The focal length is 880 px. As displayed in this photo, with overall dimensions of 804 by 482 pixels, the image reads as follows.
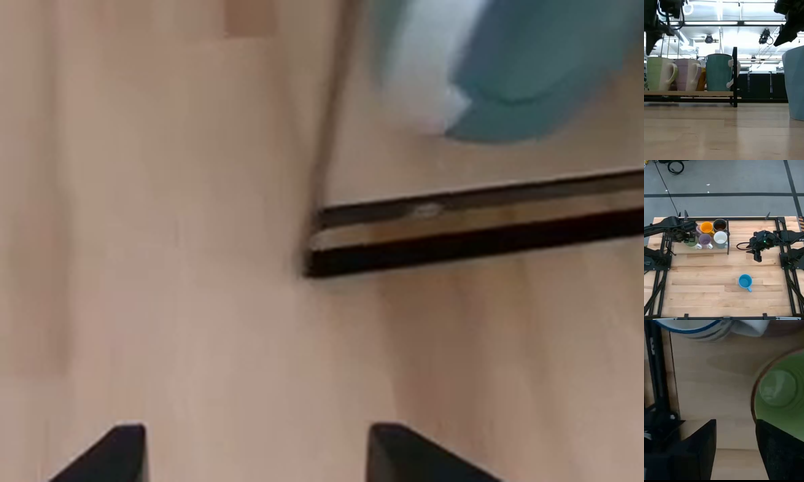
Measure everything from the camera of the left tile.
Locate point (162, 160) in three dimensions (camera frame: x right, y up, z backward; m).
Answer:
(-0.062, 0.031, -0.337)

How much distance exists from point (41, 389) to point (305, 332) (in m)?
0.094

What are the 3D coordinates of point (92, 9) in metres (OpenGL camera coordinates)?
(-0.098, 0.098, -0.369)

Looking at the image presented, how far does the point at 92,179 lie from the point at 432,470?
26.3 cm

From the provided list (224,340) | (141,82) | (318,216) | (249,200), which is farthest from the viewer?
(141,82)

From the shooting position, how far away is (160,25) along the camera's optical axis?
36.8 centimetres

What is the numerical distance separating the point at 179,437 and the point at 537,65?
0.159 metres

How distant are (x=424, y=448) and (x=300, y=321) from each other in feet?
0.696

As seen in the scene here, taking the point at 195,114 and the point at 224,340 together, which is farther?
the point at 195,114

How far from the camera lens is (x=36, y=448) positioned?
280mm

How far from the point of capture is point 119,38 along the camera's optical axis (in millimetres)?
363

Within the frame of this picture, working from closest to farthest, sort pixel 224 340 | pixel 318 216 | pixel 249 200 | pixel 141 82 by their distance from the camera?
pixel 318 216, pixel 224 340, pixel 249 200, pixel 141 82

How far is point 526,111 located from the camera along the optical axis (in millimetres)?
279

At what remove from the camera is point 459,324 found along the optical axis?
0.316 m

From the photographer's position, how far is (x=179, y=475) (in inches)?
11.06

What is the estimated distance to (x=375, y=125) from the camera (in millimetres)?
297

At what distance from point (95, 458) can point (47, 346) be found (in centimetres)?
22.0

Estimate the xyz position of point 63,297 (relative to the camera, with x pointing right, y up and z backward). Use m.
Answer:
(-0.094, -0.020, -0.307)

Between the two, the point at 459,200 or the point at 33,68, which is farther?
the point at 33,68

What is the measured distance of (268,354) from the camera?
0.997ft

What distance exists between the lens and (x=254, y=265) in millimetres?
320

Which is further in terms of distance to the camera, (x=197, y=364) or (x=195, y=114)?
(x=195, y=114)

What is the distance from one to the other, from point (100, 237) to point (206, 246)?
0.039 m
